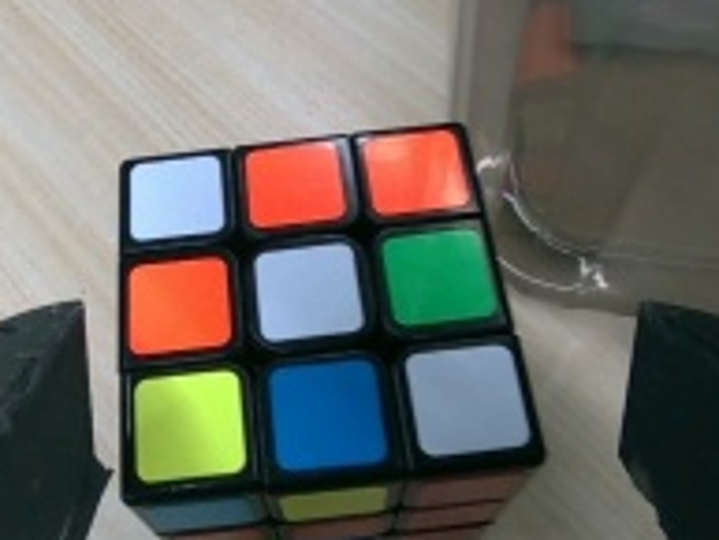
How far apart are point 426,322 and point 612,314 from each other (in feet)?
0.255

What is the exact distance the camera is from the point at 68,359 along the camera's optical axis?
0.087 m

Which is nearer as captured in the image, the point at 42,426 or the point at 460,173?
the point at 42,426

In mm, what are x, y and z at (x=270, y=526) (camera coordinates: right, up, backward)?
(-14, -39, -121)

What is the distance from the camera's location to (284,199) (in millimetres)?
124

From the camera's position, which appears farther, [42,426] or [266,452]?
[266,452]

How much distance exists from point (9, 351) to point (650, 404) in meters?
0.070

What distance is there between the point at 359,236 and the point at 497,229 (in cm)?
6.9

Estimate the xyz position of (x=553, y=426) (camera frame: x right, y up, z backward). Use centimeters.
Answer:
(3.9, -3.2, -16.6)

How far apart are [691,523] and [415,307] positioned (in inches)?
1.77

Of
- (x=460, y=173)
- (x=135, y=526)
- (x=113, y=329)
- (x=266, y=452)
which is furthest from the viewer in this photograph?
(x=113, y=329)

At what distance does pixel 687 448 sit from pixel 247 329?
2.28 inches

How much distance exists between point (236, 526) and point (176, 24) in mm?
149

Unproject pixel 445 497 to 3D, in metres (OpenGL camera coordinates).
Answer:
(0.012, -0.032, -0.116)

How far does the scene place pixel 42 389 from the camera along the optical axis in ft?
0.257

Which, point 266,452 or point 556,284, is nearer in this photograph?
point 266,452

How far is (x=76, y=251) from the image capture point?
7.25 inches

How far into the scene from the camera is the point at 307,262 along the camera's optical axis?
119 mm

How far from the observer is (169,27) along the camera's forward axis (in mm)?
219

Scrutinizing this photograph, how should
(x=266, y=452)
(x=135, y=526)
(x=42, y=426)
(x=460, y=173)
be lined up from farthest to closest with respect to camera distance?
(x=135, y=526)
(x=460, y=173)
(x=266, y=452)
(x=42, y=426)

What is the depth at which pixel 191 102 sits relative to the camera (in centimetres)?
20.6

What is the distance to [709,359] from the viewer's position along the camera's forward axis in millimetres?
84

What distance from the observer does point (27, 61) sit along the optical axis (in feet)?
0.698
